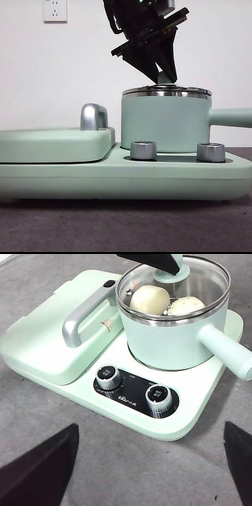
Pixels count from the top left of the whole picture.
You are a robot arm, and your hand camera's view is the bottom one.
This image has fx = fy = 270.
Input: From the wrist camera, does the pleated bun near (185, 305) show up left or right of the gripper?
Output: right
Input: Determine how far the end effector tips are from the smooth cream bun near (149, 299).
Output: 12.2 inches
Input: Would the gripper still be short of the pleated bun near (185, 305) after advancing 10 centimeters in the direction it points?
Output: yes
